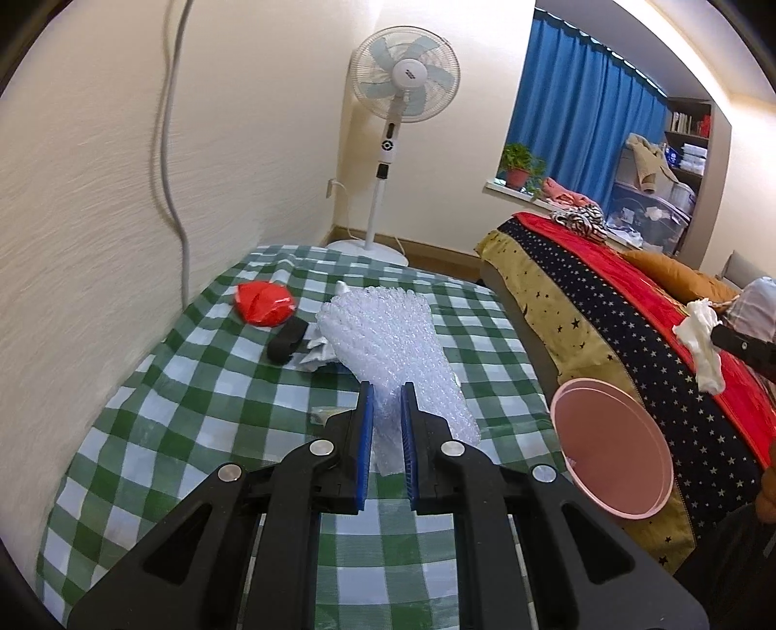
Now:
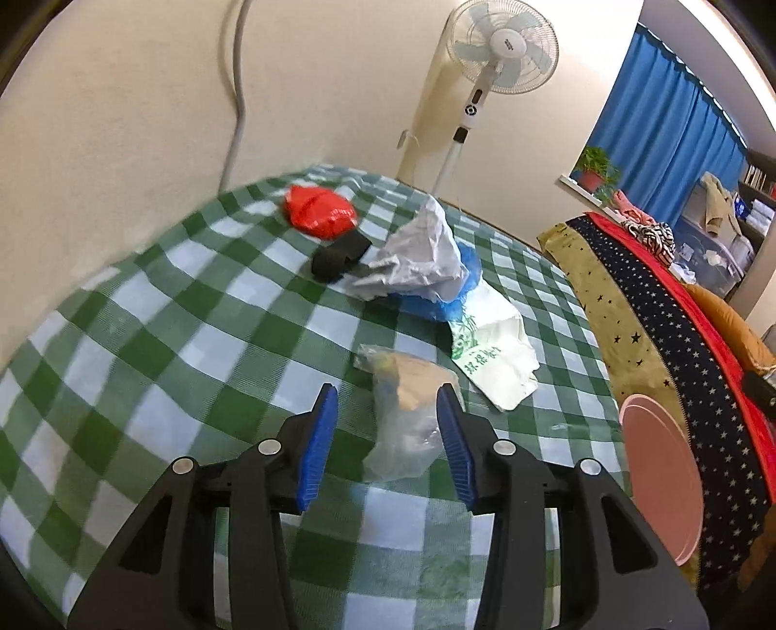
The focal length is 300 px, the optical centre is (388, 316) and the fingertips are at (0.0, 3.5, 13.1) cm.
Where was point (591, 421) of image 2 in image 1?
[515, 419]
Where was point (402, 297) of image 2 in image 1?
[337, 363]
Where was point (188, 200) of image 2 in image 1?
[164, 319]
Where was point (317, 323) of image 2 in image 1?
[281, 398]
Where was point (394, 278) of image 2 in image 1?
[325, 355]
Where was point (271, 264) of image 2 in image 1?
[239, 360]
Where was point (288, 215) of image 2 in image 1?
[241, 314]
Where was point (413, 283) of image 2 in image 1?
[339, 354]
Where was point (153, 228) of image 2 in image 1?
[144, 348]
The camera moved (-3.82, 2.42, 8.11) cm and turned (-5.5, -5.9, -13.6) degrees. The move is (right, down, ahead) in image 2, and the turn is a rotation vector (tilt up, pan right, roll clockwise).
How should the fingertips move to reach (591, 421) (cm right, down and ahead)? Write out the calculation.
Match in image 1: (515, 419)
Lens distortion: too large to triangulate
Depth by eye ~ 20.8 cm
Right of the camera ~ 18.0 cm
Down from the camera ~ 9.3 cm
Offset = (right, down, depth) - fingertips = (18.0, 9.3, 20.8) - (0.0, 3.5, 13.1) = (18.0, 5.8, 7.7) cm
Between the fingers? no
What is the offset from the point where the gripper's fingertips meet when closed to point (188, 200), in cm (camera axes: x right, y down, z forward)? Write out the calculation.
Match in image 1: (164, 319)
Lens distortion: too large to triangulate
Depth by eye ~ 21.7 cm
Right of the camera ~ -18.6 cm
Down from the camera ~ -10.8 cm
Offset = (right, down, depth) - fingertips = (-18.6, -10.8, 21.7) - (0.0, 3.5, 13.1) = (-18.6, -14.3, 8.6) cm
Between the fingers? no
